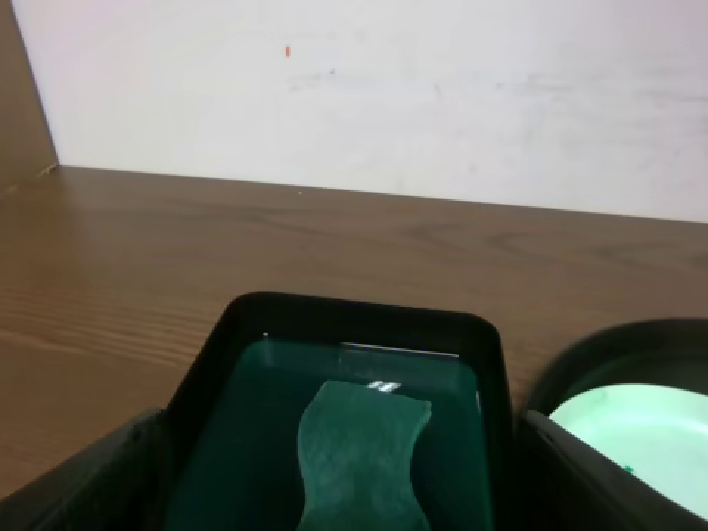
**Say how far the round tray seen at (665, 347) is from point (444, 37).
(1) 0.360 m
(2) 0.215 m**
1

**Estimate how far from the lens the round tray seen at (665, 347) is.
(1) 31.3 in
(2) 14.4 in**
2

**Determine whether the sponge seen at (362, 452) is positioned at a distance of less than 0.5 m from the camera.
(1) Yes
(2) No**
1

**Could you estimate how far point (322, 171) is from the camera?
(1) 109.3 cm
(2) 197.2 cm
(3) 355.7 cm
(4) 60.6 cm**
4

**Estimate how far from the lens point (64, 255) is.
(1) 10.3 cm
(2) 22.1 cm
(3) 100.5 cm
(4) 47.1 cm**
4

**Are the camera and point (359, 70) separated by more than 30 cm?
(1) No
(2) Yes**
2

